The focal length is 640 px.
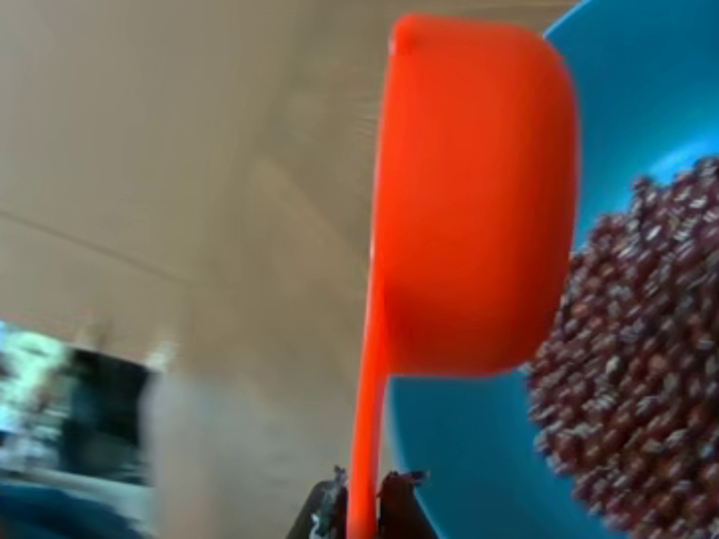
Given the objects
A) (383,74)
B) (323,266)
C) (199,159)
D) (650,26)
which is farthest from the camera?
(199,159)

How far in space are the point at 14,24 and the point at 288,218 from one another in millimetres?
415

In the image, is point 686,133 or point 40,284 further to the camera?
point 40,284

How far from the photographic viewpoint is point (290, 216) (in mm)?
691

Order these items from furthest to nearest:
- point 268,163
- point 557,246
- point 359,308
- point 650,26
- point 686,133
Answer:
point 268,163, point 359,308, point 686,133, point 650,26, point 557,246

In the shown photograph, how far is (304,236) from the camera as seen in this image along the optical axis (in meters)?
0.634

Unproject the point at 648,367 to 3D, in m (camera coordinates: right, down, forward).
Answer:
(0.087, 0.030, 0.190)

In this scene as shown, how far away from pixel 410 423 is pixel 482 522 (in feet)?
0.128

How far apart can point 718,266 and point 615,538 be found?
0.274ft

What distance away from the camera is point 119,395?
3431 millimetres

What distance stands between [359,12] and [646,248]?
607mm

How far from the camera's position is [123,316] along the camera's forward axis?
0.969 metres

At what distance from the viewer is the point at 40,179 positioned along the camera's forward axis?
862 millimetres

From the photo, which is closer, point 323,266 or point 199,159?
point 323,266

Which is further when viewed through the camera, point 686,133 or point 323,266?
point 323,266

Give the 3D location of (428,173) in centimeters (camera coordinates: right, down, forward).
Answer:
(1.0, -1.4, 9.3)

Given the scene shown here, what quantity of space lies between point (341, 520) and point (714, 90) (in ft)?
0.596

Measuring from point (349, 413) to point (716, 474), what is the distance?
0.296m

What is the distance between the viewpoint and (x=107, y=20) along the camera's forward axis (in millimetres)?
802

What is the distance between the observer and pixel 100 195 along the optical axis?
0.893 m

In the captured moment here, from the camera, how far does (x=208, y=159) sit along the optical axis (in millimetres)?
921

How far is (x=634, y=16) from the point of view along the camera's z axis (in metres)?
0.186

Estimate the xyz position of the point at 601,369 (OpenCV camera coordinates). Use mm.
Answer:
(78, 32, 205)
